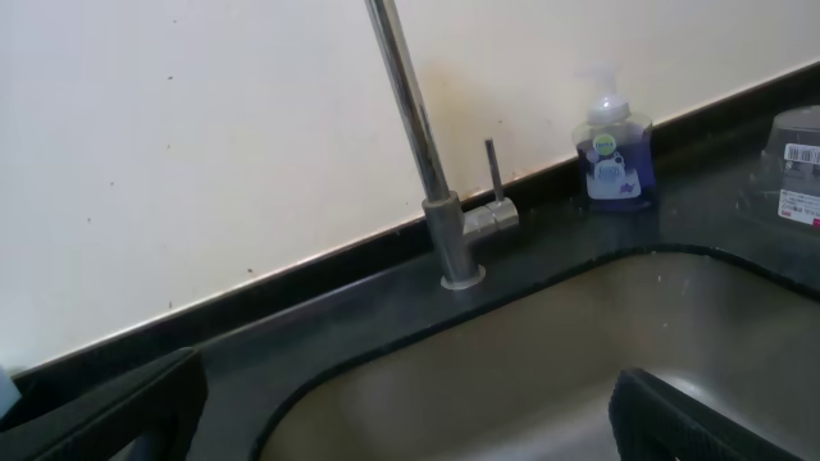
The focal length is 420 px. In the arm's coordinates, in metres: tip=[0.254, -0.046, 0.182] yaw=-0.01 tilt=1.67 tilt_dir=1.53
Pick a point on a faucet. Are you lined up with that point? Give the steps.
Faucet: pixel (459, 228)
Spot straight below the gripper: below the image
Gap right in the image ≈ -0.011 m
Gap up in the image ≈ 0.252 m
Image right, in the arm's axes = (cos(yaw), sin(yaw)) = (cos(-0.01), sin(-0.01)) = (1.000, -0.010)
Image up, in the arm's axes = (-sin(yaw), cos(yaw)) = (0.010, 1.000)
Move = gap right * image right + gap up * image up = -0.011 * (1.000, -0.010) + 0.252 * (0.010, 1.000) = (-0.008, 0.252) m
New position = tip + move = (0.254, -0.046) + (-0.008, 0.252) = (0.246, 0.206) m
Distance to move = sqrt((-0.008)^2 + 0.252^2) = 0.252 m
Lined up (within 0.02 m)? 0.252 >= 0.02, so no
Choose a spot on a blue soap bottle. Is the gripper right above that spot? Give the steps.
Blue soap bottle: pixel (610, 138)
Spot straight below the gripper: below the image
Gap right in the image ≈ 0.141 m
Gap up in the image ≈ 0.321 m
Image right, in the arm's axes = (cos(yaw), sin(yaw)) = (cos(-0.01), sin(-0.01)) = (1.000, -0.010)
Image up, in the arm's axes = (-sin(yaw), cos(yaw)) = (0.010, 1.000)
Move = gap right * image right + gap up * image up = 0.141 * (1.000, -0.010) + 0.321 * (0.010, 1.000) = (0.144, 0.320) m
New position = tip + move = (0.254, -0.046) + (0.144, 0.320) = (0.398, 0.274) m
Distance to move = sqrt(0.144^2 + 0.320^2) = 0.351 m
Lined up (within 0.02 m)? 0.351 >= 0.02, so no
